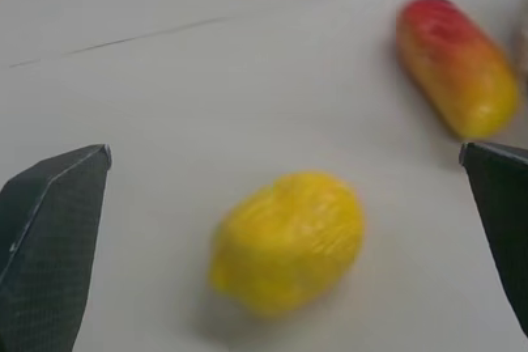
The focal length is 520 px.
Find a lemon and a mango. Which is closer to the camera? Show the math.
Lemon: pixel (288, 242), depth: about 20.3 cm
Mango: pixel (454, 62), depth: about 28.4 cm
Depths: 20.3 < 28.4
Closer to the camera: lemon
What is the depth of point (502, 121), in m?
0.270
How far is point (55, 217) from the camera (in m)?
0.073
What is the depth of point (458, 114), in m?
0.274
